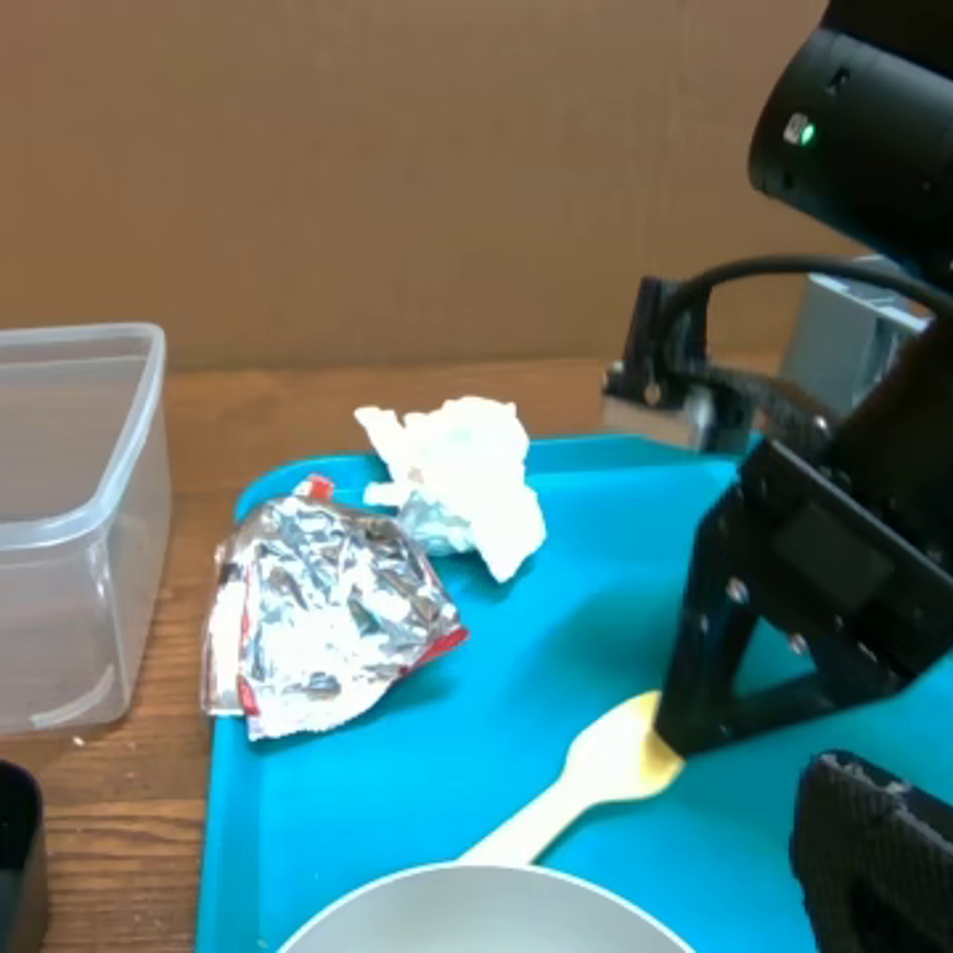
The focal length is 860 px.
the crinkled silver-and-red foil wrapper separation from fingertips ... 8.9 inches
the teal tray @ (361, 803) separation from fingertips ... 8.2 inches
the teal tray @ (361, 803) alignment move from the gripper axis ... left by 0.4 inches, down by 6.1 inches
